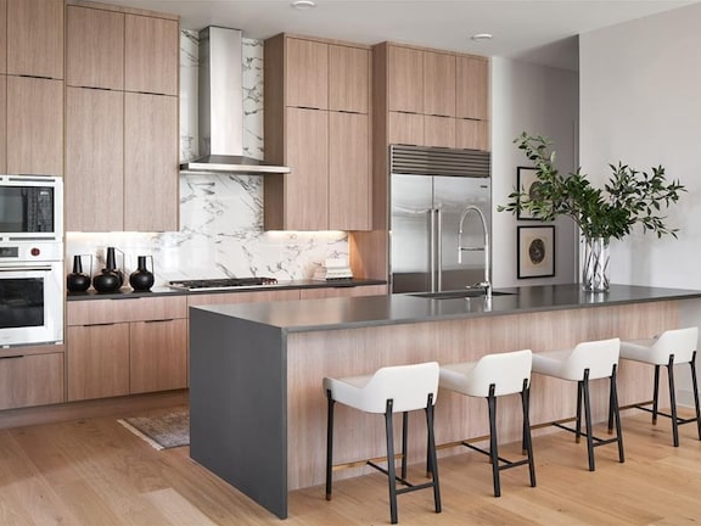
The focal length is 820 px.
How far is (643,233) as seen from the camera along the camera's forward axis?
6.03 metres

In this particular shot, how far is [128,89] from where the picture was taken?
19.0 ft

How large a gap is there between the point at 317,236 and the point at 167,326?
70.3 inches

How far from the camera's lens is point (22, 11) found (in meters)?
5.20

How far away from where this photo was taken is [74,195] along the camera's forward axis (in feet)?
18.3

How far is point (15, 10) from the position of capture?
5.18 m

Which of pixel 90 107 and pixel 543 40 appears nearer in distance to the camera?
pixel 90 107

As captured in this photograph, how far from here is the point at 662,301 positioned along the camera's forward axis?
17.4ft

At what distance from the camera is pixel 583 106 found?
21.3ft

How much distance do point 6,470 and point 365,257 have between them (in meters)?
3.55

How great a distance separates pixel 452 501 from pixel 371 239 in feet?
11.3

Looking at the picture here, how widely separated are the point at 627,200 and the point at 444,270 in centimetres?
189

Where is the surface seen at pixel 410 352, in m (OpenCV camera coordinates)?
(0.32, 0.47, 4.34)

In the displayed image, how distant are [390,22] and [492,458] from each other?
3.58m

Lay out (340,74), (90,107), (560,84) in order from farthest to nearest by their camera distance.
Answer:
(560,84) > (340,74) > (90,107)

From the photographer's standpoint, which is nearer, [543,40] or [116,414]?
[116,414]

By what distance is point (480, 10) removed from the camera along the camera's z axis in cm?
588

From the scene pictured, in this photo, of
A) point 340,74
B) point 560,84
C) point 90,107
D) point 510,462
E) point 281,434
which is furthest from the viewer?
point 560,84

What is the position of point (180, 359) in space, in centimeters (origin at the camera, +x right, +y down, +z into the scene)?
(-120, 68, 582)

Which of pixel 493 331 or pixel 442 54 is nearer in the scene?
pixel 493 331

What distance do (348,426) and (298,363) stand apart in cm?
47

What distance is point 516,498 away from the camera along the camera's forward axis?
153 inches

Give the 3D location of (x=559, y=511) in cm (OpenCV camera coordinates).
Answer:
(94, 113, 371)
